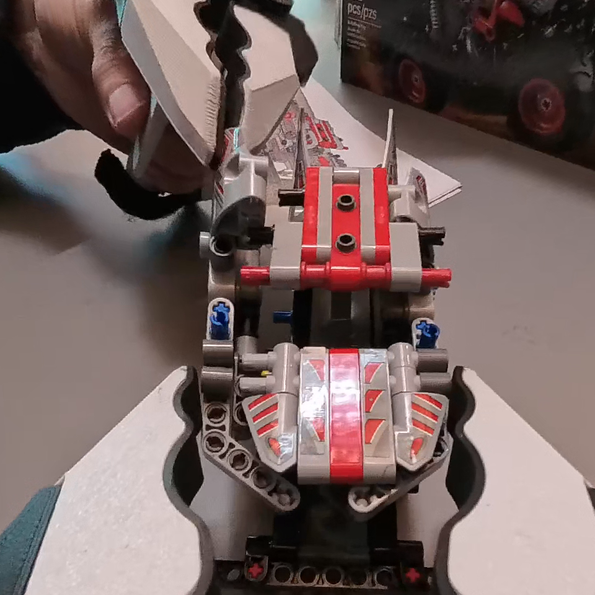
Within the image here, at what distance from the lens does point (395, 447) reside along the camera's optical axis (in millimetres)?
115

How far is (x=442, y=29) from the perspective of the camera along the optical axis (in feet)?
1.213

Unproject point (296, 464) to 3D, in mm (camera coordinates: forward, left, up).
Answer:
(114, 0, -41)

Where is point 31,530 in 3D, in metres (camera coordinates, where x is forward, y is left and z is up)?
(0.076, 0.042, -0.038)

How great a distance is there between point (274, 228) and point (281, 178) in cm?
3.1

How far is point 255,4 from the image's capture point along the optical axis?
24.2 cm

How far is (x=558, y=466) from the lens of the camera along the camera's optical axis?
87mm

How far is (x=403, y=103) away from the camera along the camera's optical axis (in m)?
0.415

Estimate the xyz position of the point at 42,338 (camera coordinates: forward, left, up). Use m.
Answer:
(0.245, 0.120, -0.023)

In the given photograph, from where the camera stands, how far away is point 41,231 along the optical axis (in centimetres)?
30.9

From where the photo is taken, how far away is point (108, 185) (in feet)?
0.954

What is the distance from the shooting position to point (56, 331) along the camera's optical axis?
24.8 cm

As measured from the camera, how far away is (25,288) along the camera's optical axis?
273mm
